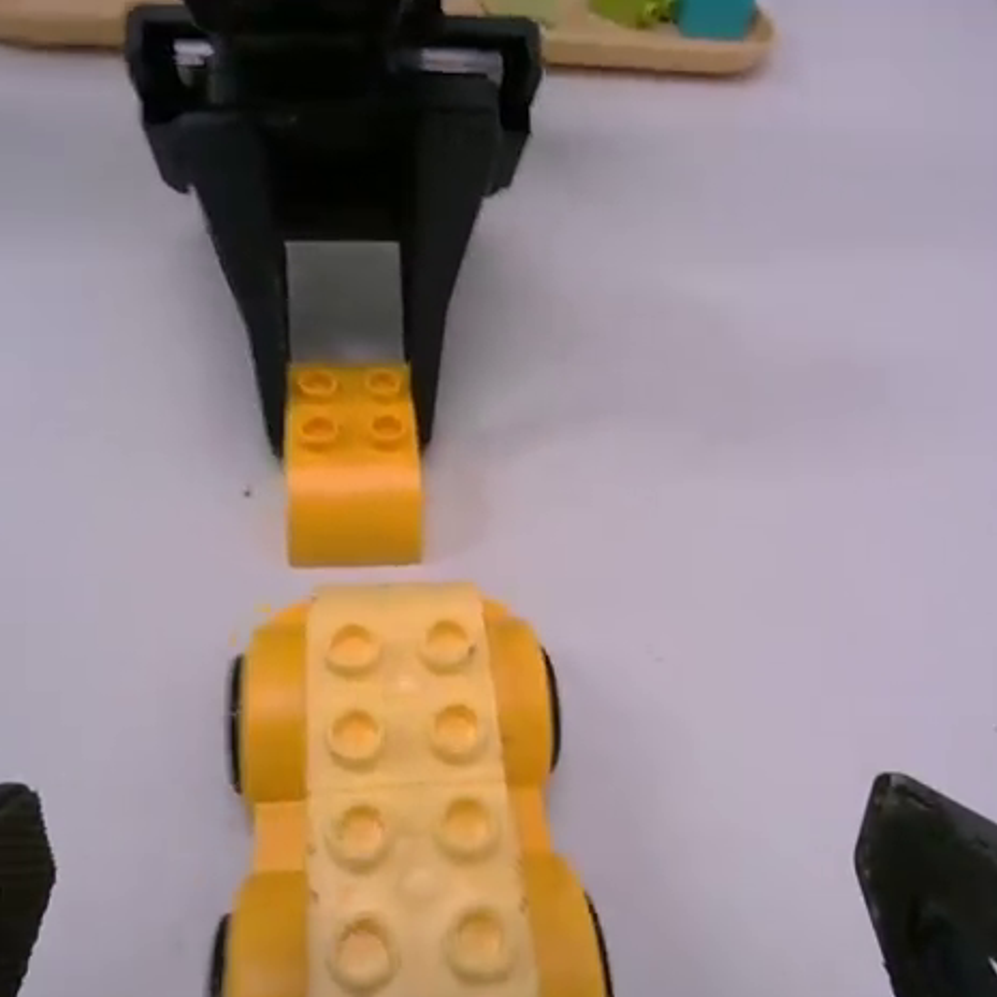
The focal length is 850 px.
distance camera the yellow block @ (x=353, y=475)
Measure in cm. 19.5
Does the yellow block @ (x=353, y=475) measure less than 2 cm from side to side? nope
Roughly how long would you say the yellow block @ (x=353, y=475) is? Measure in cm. 5.0
